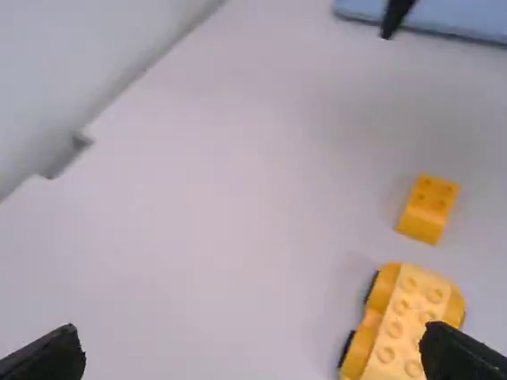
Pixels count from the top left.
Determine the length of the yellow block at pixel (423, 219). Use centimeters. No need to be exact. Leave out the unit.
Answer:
5
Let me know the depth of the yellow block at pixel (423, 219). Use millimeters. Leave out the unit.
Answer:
271
